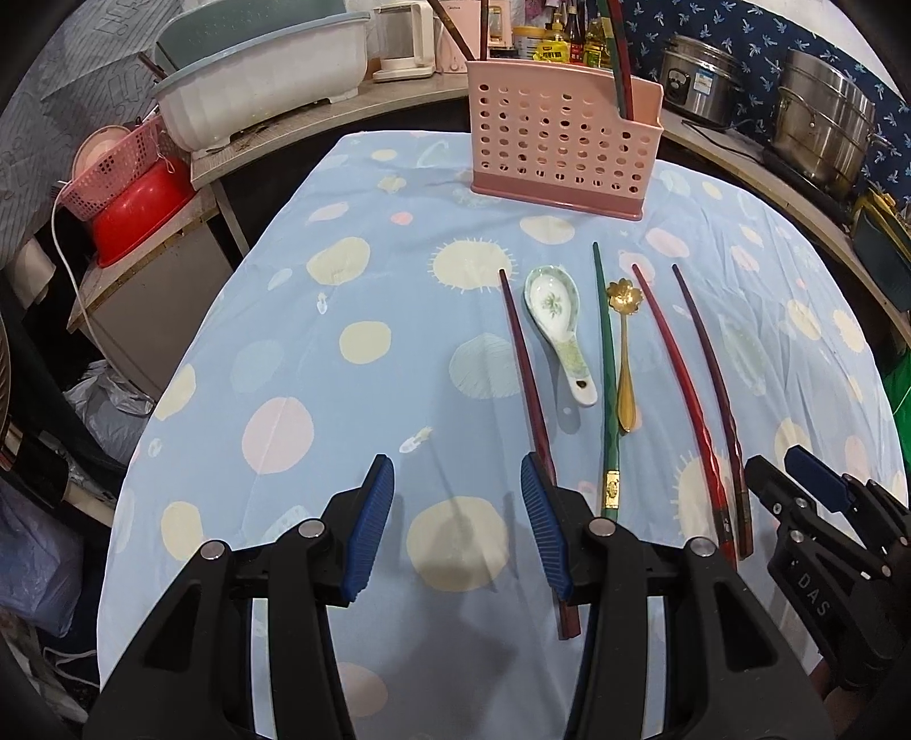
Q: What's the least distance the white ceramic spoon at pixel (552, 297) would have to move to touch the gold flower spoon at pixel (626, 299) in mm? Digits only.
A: 24
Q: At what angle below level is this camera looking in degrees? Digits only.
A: 55
